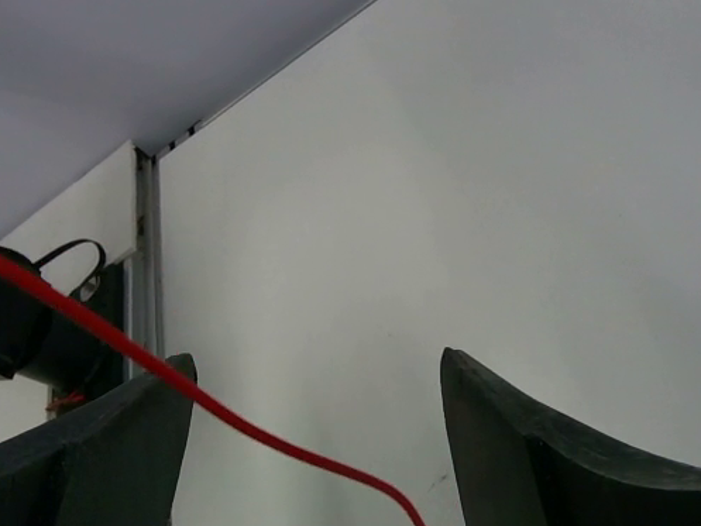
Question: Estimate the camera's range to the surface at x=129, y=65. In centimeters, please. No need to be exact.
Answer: 59 centimeters

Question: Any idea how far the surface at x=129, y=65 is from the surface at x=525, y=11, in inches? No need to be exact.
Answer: 16 inches

